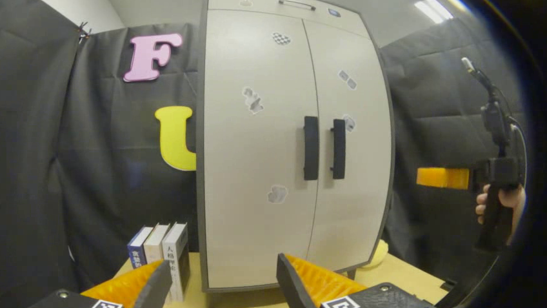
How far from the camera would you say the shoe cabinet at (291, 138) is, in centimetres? 48.8
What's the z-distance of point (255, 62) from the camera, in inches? 18.1
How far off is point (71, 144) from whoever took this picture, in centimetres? 66.6
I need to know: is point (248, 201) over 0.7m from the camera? no
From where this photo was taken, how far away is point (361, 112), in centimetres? 55.6
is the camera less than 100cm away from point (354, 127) yes
